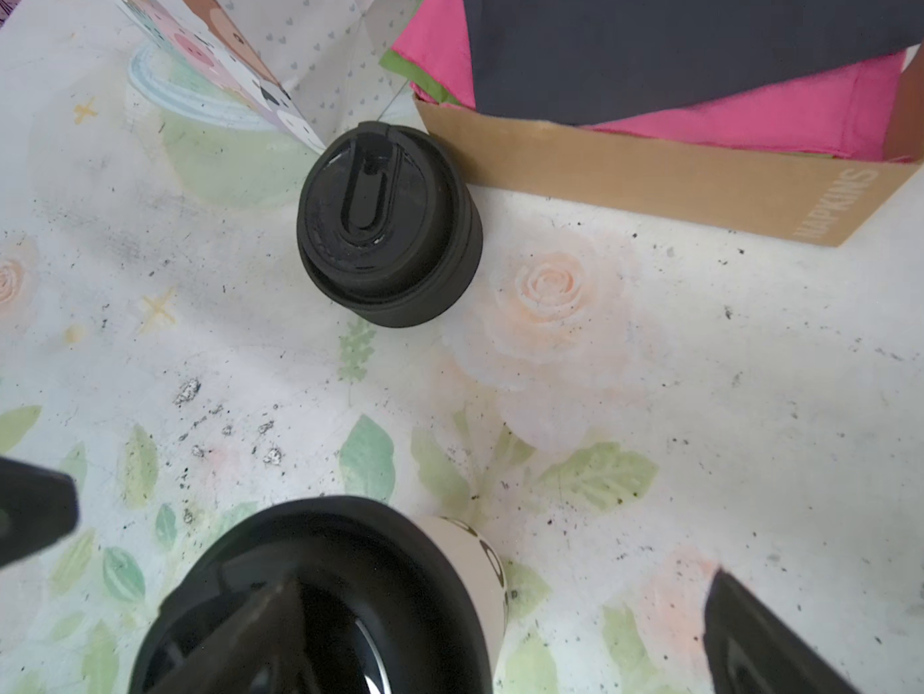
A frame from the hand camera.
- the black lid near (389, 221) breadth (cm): 9
